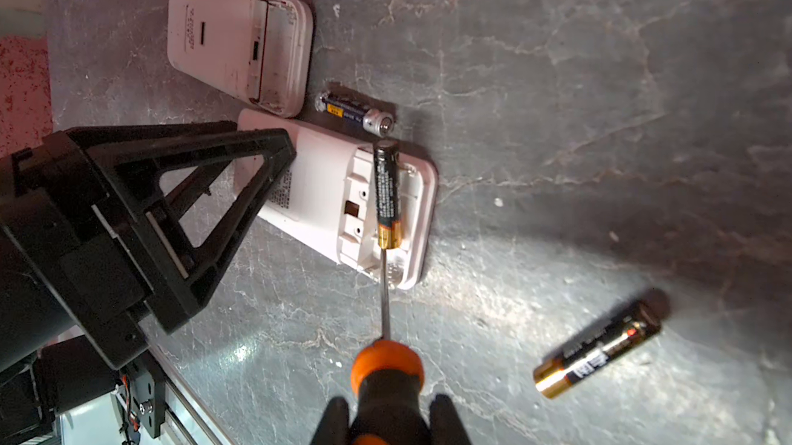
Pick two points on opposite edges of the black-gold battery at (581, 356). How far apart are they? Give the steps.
True span ≈ 4.3 cm
Opposite edges: (536, 386), (652, 310)
Span in the image = √((652 − 536)² + (386 − 310)²) = 139 px
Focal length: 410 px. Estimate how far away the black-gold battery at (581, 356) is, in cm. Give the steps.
Distance from the camera = focal length × true span ÷ span in the image = 410 × 4.3 ÷ 139 = 12.7 cm
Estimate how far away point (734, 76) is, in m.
0.104
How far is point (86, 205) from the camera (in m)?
0.151
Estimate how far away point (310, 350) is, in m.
0.233
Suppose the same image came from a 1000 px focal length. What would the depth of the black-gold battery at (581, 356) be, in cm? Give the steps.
Distance from the camera = focal length × true span ÷ span in the image = 1000 × 4.3 ÷ 139 = 30.9 cm
